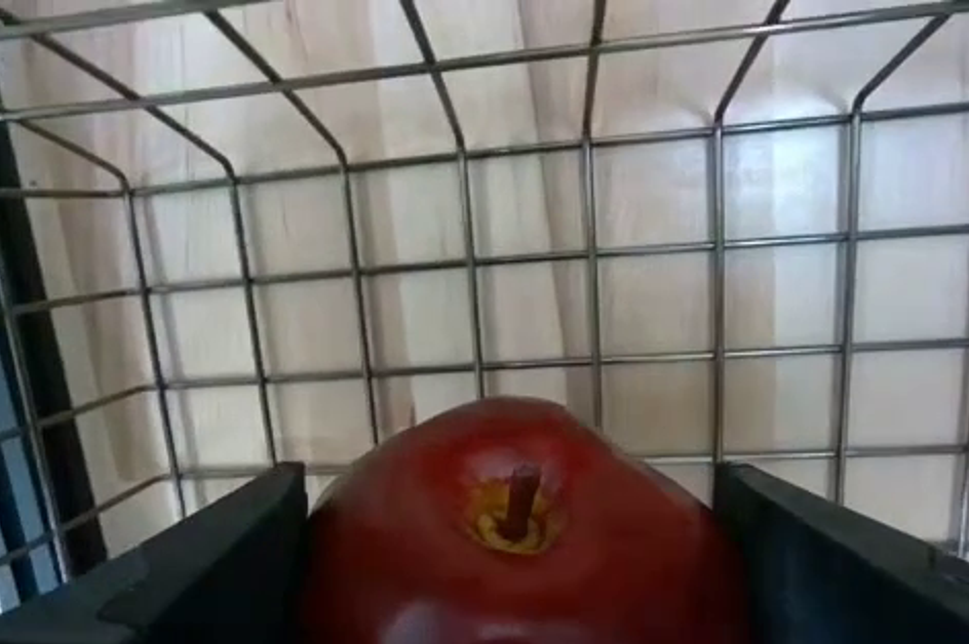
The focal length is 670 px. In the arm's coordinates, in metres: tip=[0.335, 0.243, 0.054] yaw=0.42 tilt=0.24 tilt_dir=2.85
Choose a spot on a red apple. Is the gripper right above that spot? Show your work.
Red apple: at (520, 597)
Spot straight below the gripper: (514, 490)
Gap right in the picture ≈ 0.003 m
Gap up in the picture ≈ -0.003 m
Picture right, in the arm's axes = (cos(yaw), sin(yaw)) = (cos(0.42), sin(0.42)) = (0.913, 0.408)
Picture up, in the arm's axes = (-sin(yaw), cos(yaw)) = (-0.408, 0.913)
Move = gap right × picture right + gap up × picture up = 0.003 × (0.913, 0.408) + (-0.003) × (-0.408, 0.913) = (0.004, -0.002) m
Goal = tip + move = (0.335, 0.243) + (0.004, -0.002) = (0.339, 0.241) m
Distance to move = √(0.004² + (-0.002)²) = 0.004 m
Lined up (within 0.02 m)? 0.004 < 0.02, so yes
